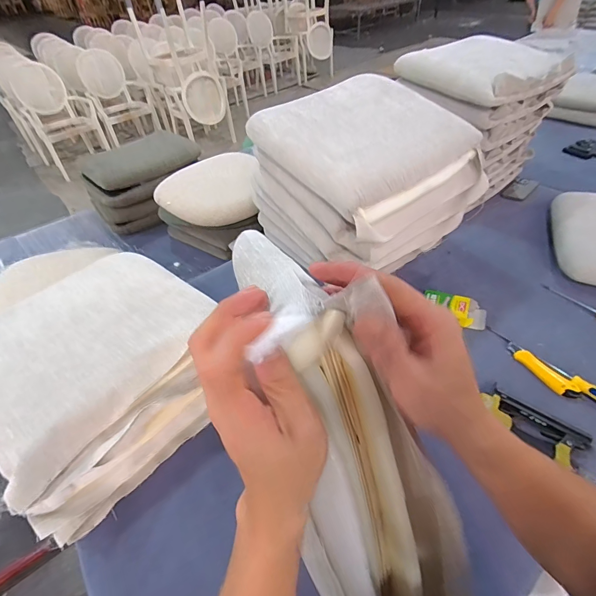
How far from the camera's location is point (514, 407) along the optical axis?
0.69m

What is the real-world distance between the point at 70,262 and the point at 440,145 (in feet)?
4.09

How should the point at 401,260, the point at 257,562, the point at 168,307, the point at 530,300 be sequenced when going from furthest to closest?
the point at 401,260 > the point at 530,300 > the point at 168,307 > the point at 257,562

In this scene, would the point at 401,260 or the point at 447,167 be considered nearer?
the point at 447,167

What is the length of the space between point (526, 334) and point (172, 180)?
1.25 meters

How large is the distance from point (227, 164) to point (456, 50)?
0.88 meters

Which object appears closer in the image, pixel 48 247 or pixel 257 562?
pixel 257 562

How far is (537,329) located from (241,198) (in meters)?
0.95

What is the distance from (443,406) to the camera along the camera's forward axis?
0.22 m

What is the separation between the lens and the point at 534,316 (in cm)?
88.5

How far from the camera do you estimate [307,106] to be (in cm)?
85.4

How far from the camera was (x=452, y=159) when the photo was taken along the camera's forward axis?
821 millimetres

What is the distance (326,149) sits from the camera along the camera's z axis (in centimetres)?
75.2

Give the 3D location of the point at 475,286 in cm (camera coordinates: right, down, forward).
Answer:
(47.8, -3.2, 95.9)

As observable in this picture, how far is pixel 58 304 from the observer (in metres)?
0.75

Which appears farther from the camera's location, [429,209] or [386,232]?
[429,209]

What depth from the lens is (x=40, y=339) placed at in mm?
686

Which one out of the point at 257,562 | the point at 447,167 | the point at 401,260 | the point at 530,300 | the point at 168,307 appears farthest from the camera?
the point at 401,260

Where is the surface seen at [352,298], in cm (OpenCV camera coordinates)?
(3.3, 0.0, 21.5)

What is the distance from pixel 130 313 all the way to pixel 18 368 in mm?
206

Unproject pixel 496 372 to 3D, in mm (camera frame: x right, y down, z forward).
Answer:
(426, 160, 763)

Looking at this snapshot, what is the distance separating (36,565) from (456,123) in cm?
190.3

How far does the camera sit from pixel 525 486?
25.0 cm
